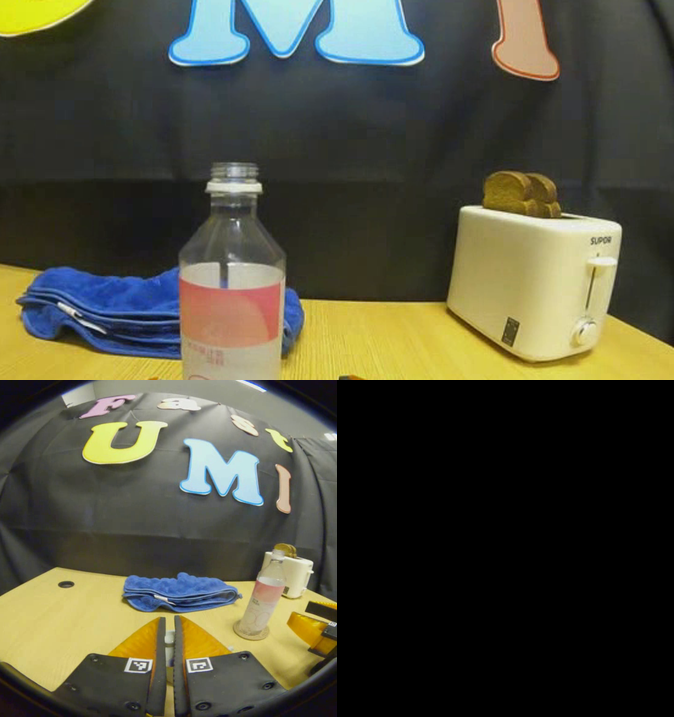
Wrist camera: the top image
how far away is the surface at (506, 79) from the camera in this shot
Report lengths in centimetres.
52.8
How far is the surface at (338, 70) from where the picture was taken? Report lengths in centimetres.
50.8
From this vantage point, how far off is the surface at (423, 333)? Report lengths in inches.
16.4
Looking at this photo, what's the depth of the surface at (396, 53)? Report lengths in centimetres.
51.3
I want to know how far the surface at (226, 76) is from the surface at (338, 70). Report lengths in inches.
6.0
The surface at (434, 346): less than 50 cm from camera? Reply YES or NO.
YES
